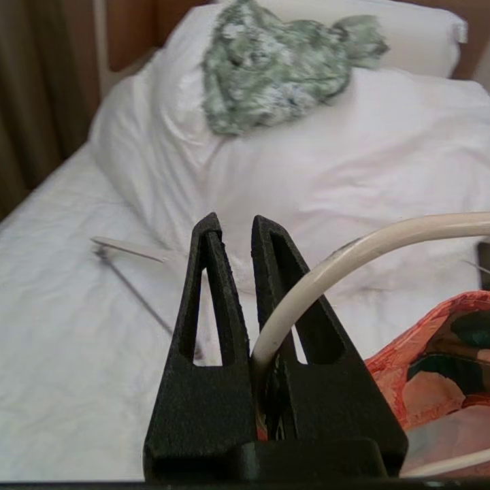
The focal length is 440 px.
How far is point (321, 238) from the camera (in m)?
0.915
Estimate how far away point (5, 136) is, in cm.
175.9
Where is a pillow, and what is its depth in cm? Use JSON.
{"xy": [422, 29], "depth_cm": 119.5}
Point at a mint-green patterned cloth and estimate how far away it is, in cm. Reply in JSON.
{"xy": [277, 63], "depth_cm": 91.9}
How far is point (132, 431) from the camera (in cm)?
78.1
